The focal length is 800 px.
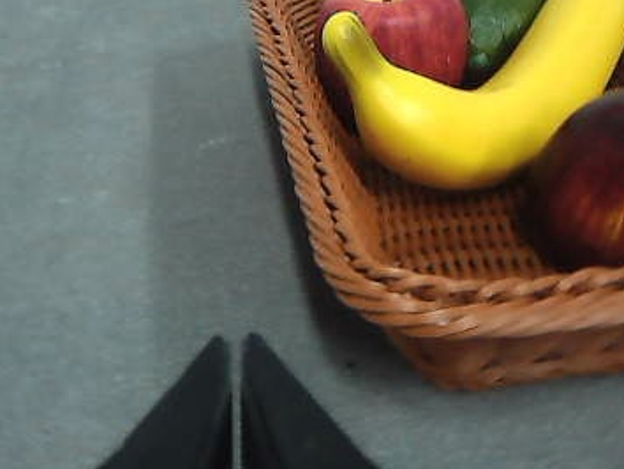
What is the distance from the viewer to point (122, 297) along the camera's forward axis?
31.0 cm

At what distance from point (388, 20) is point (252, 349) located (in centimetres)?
24.5

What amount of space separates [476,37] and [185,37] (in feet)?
0.68

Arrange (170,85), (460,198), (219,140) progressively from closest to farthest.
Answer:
1. (460,198)
2. (219,140)
3. (170,85)

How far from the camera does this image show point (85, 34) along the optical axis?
1.690ft

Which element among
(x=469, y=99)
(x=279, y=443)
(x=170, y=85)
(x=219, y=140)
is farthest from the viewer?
(x=170, y=85)

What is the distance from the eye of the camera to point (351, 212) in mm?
248

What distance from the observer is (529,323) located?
217 millimetres

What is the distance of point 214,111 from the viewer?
42.5 cm

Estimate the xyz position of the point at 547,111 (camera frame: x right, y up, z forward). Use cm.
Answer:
(9.2, 4.9, 32.3)

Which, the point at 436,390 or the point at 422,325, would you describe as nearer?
the point at 422,325

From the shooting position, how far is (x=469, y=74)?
386mm

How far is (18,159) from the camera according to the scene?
0.39m

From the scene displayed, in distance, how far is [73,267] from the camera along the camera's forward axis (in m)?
0.33

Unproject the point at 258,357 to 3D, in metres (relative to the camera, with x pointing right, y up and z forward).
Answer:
(-0.008, -0.017, 0.115)

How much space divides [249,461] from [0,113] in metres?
0.37

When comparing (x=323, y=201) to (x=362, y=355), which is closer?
(x=323, y=201)

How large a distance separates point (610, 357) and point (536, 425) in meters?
0.03

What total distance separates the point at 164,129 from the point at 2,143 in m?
0.09

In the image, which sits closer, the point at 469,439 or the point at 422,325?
the point at 422,325

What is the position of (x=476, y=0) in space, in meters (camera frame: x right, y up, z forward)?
(0.078, 0.112, 0.384)

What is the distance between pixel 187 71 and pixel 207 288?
0.20 meters

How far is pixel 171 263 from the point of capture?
0.33 meters
